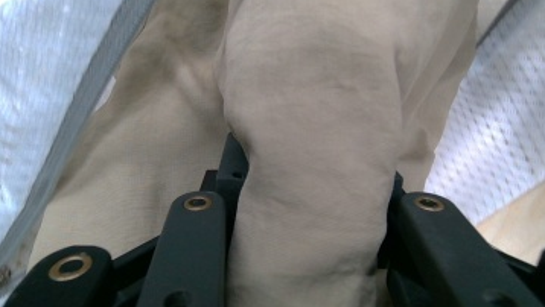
Input: Is the beige cloth at column 308, row 123 farther from the camera than the point at column 448, row 164? Reply YES or NO.
Output: NO
Input: Is the point at column 539, row 69 farther from the camera than the point at column 395, row 275? Reply YES or NO.
Output: YES
Input: How far apart are the point at column 402, row 219 and the beige cloth at column 308, row 123 in real space, point to point? Tell me briefly.
Output: roughly 3.1 centimeters
Input: If you stretched a string from the point at column 244, row 251 straight to the point at column 448, row 164, how long would it be? Answer in a sentence.
Output: I'd say 15.0 centimeters.
